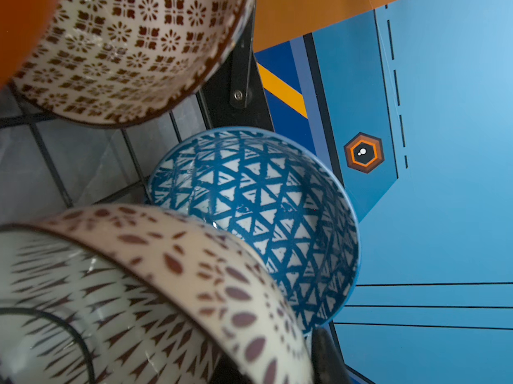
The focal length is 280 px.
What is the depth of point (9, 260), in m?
0.086
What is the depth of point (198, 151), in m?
0.141
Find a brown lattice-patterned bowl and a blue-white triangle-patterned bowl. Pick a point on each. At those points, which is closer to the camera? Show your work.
Brown lattice-patterned bowl: at (155, 7), depth: about 12.7 cm
Blue-white triangle-patterned bowl: at (240, 177), depth: about 17.9 cm
Compare the depths: 12.7 < 17.9
Closer to the camera: brown lattice-patterned bowl
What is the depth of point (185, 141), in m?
0.130
